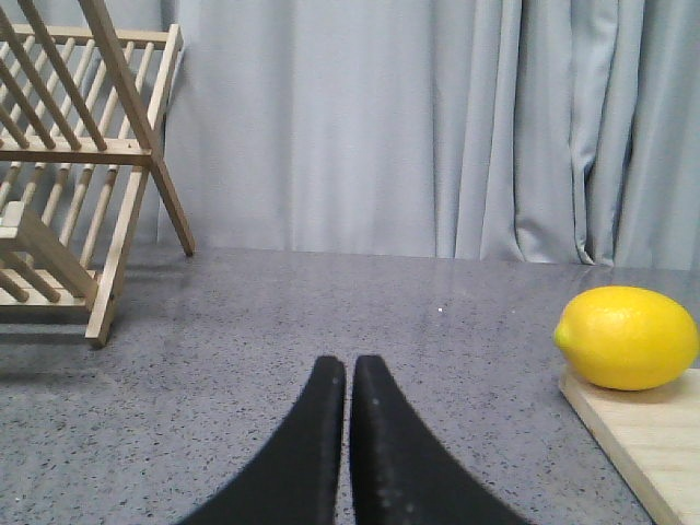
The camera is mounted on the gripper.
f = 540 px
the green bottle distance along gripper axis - No green bottle in this image
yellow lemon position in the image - (628, 338)
